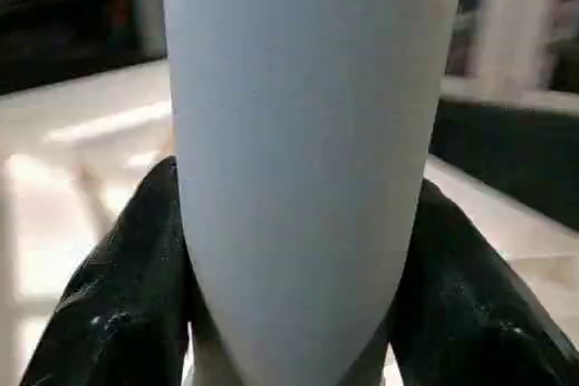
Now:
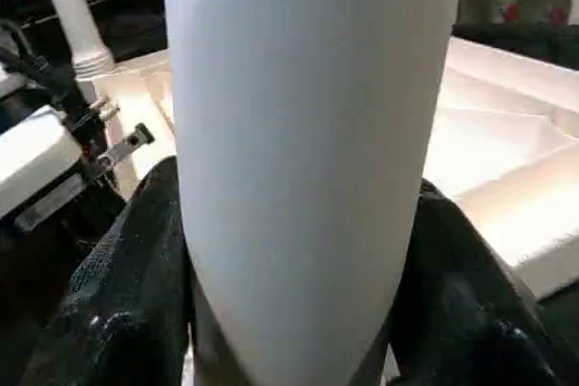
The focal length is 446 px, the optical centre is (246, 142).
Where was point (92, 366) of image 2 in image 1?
on the gripper
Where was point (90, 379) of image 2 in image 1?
on the gripper
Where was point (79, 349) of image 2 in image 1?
on the gripper
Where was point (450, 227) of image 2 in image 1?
on the gripper
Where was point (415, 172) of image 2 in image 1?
on the gripper
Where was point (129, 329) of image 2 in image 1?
on the gripper
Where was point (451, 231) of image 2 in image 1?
on the gripper
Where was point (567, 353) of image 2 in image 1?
on the gripper
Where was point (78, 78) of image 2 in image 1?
out of view
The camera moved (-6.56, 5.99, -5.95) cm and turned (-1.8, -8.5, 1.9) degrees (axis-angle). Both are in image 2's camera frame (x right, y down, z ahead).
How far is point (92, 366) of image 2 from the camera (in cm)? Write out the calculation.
Same point in image 1: it moves with the camera, so can't triangulate
Depth by eye ≈ 4.7 cm
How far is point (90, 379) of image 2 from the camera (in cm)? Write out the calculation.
Same point in image 1: it moves with the camera, so can't triangulate
Depth by eye ≈ 4.7 cm
